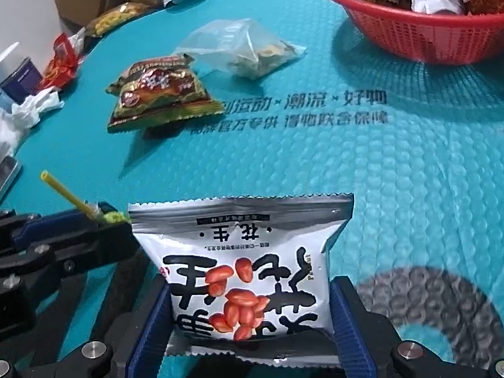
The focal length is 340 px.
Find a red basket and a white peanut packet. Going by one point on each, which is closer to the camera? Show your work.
Red basket: at (419, 37), depth ≈ 17.7 cm
White peanut packet: at (242, 266), depth ≈ 11.2 cm
Compare the depths: 11.2 < 17.7
Closer: white peanut packet
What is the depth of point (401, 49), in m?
0.20
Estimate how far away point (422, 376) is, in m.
0.06
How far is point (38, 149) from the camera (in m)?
0.33
